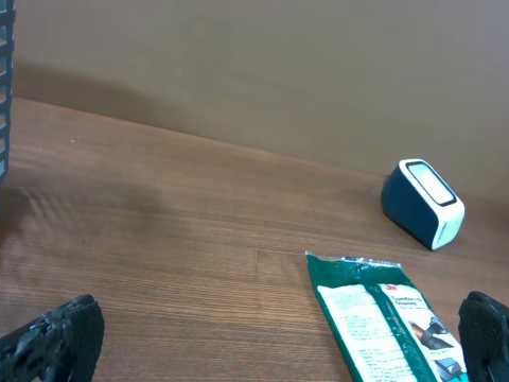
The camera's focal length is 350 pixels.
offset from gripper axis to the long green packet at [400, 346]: Right by 11 cm, down by 19 cm.
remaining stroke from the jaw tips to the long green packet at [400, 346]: 14 cm.
